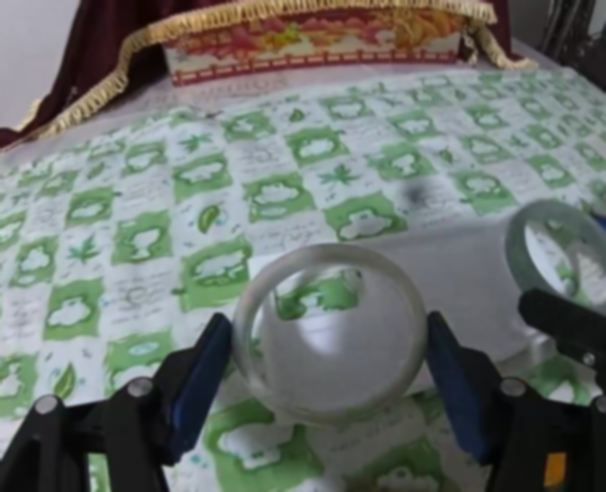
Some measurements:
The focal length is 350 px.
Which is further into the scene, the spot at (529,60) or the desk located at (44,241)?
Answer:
spot at (529,60)
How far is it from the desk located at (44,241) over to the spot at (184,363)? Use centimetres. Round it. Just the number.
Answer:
21
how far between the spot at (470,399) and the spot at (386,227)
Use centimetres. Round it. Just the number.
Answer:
14
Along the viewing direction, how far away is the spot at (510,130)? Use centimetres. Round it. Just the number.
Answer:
29
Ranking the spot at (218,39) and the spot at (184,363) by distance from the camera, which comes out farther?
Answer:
spot at (218,39)
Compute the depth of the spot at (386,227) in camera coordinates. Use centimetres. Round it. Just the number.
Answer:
20
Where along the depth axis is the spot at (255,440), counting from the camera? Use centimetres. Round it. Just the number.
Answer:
13
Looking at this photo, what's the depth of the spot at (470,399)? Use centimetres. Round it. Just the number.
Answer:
7
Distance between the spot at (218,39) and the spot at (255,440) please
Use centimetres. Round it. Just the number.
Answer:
40
